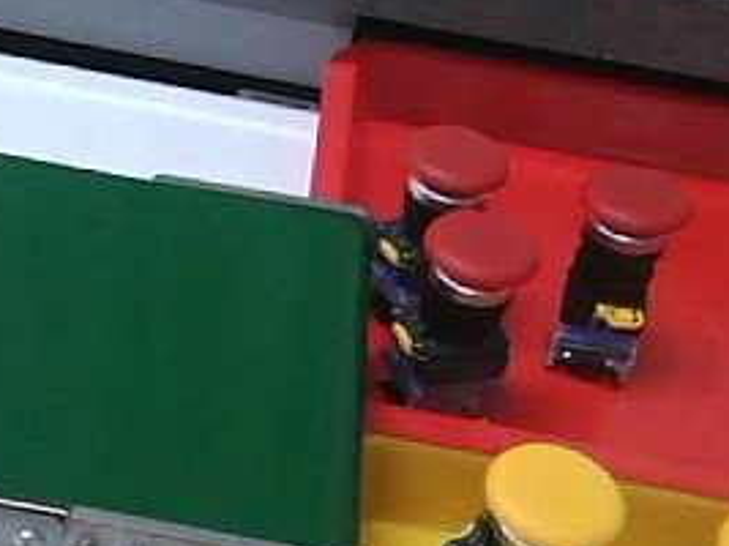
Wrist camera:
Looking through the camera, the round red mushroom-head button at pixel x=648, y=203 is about 467 millimeters away.
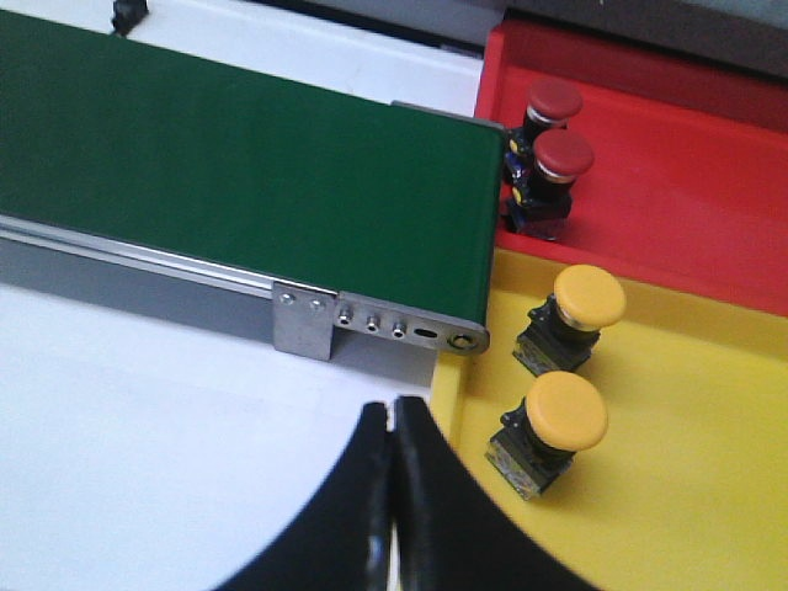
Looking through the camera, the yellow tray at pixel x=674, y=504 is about 336 millimeters away.
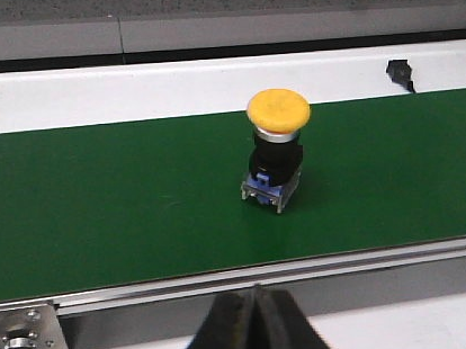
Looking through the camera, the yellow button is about 311 millimeters away.
